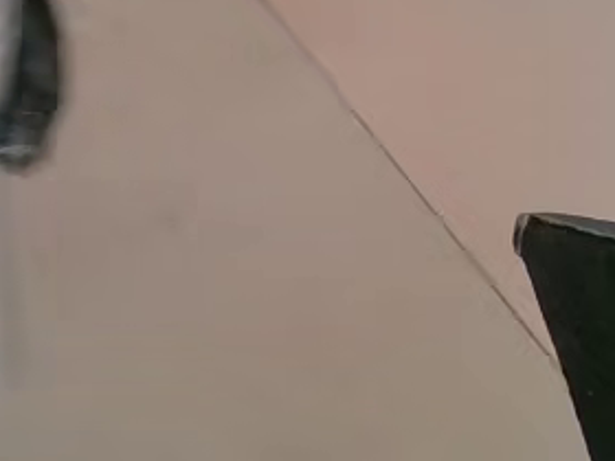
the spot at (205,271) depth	16 in
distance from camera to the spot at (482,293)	17 in
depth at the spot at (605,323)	4 in
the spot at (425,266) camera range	17 in
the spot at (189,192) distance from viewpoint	18 in
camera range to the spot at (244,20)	25 in
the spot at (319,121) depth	21 in
